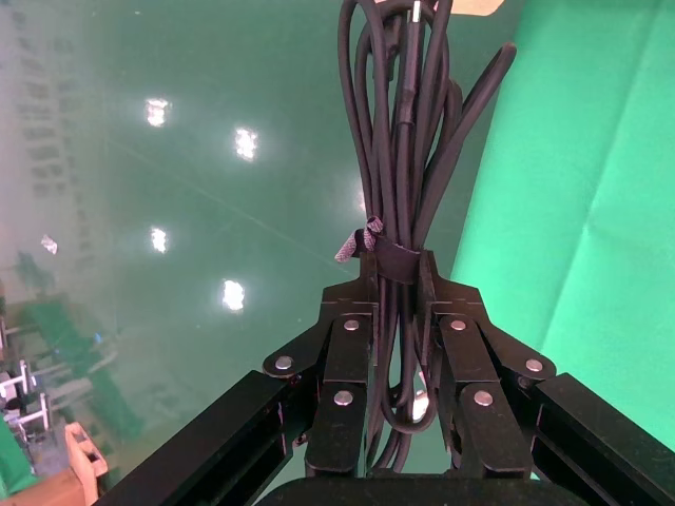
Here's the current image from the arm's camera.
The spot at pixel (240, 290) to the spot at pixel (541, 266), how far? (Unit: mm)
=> approx 507 mm
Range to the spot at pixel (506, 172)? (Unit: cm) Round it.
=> The depth is 44 cm.
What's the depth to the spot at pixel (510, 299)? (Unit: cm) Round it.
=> Estimated at 46 cm.
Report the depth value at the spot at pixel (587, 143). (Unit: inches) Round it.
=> The spot at pixel (587, 143) sits about 15 in away.
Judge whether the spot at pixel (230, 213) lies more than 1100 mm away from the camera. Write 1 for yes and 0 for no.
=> 0
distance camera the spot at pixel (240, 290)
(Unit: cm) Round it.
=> Roughly 79 cm from the viewpoint.
